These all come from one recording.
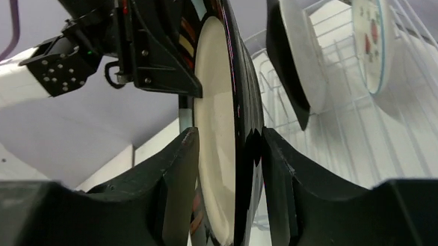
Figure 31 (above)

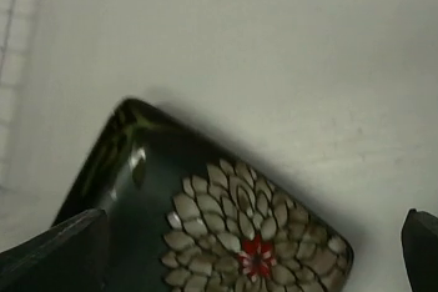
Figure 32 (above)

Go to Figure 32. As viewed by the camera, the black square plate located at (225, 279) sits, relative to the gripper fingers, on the left.
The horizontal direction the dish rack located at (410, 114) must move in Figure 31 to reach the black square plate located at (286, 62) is left.
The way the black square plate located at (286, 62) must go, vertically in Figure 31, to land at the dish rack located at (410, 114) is down.
